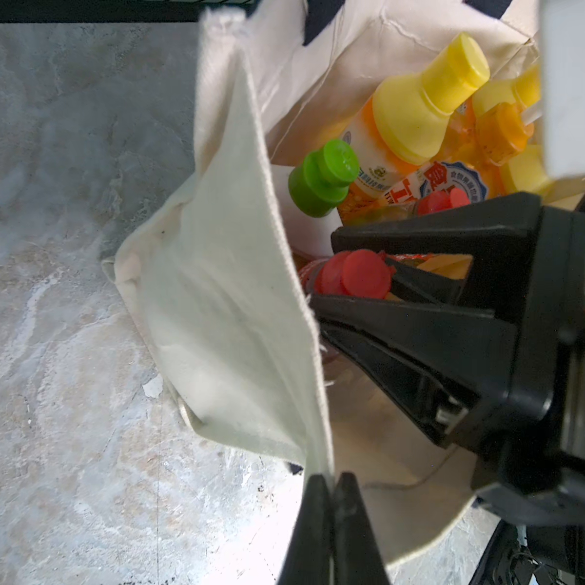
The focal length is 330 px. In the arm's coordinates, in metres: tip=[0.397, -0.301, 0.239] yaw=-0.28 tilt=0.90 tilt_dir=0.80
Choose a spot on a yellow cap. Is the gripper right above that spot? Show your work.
Yellow cap: at (456, 74)
Going straight down, the gripper lands at: (202, 435)
Gap right in the picture ≈ 0.085 m
Gap up in the picture ≈ 0.190 m
Picture right, in the arm's axes = (cos(yaw), sin(yaw)) = (cos(-0.28), sin(-0.28)) = (0.961, -0.276)
Picture up, in the arm's axes = (-sin(yaw), cos(yaw)) = (0.276, 0.961)
Move = gap right × picture right + gap up × picture up = 0.085 × (0.961, -0.276) + 0.190 × (0.276, 0.961) = (0.134, 0.159) m
New position = tip + move = (0.397, -0.301) + (0.134, 0.159) = (0.531, -0.142) m
Length of the move = √(0.134² + 0.159²) = 0.208 m
Lined up (within 0.02 m)? 0.208 ≥ 0.02, so no
